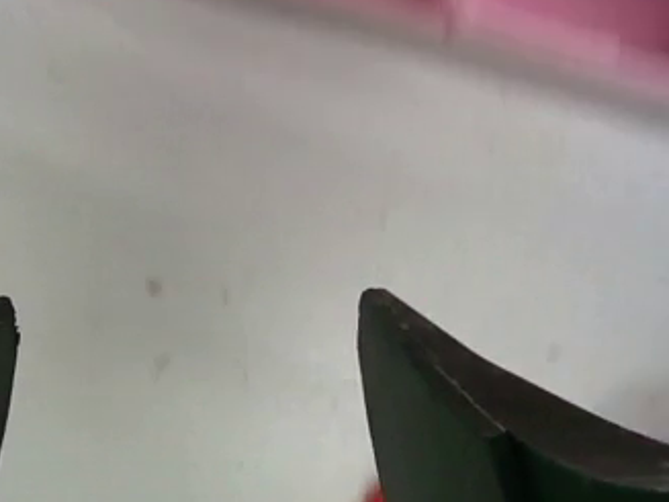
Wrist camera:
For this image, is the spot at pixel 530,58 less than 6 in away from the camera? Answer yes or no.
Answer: No
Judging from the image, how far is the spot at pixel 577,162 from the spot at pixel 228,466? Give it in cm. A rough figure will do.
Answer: 15 cm
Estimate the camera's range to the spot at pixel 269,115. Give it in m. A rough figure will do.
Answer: 0.24 m
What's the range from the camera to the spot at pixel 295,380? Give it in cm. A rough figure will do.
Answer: 27 cm
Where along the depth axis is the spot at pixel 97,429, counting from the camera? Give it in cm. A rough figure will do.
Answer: 28 cm
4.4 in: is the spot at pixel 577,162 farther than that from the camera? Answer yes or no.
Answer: Yes
